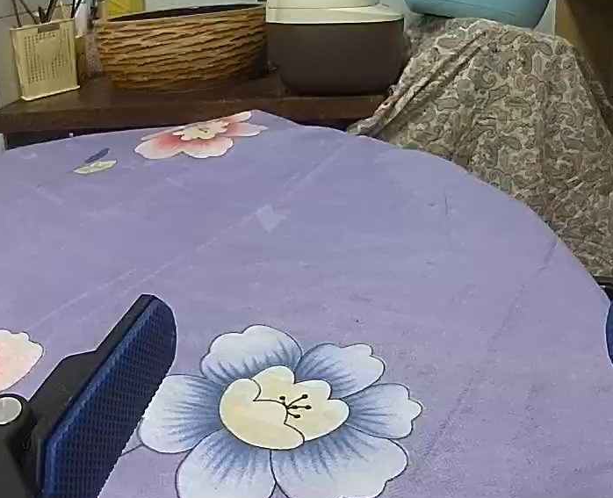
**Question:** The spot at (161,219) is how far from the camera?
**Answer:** About 45.9 centimetres

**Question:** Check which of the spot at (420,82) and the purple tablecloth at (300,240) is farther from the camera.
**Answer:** The spot at (420,82)

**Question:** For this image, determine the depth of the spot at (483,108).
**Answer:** About 85.2 centimetres

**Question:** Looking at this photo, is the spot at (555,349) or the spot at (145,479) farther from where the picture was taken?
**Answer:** The spot at (555,349)

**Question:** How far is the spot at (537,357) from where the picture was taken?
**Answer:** About 28.3 centimetres

